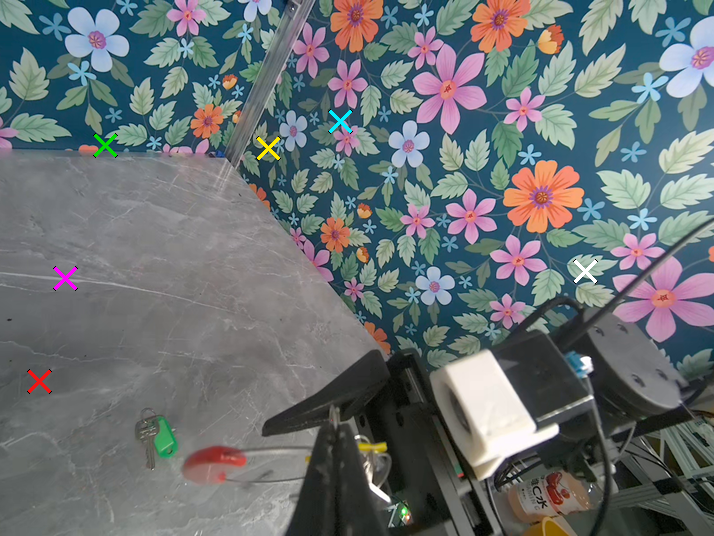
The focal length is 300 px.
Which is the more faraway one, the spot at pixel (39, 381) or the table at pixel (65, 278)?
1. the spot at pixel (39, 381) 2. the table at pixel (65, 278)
2.
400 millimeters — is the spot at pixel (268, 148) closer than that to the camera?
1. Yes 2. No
2.
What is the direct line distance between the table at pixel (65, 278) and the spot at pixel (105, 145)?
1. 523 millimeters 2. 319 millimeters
2.
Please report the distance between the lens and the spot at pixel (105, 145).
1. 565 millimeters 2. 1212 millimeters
1.
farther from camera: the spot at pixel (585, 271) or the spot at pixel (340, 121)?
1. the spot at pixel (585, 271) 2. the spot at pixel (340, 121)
2.
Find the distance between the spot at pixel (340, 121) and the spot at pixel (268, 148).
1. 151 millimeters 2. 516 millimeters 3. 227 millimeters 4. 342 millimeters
3.
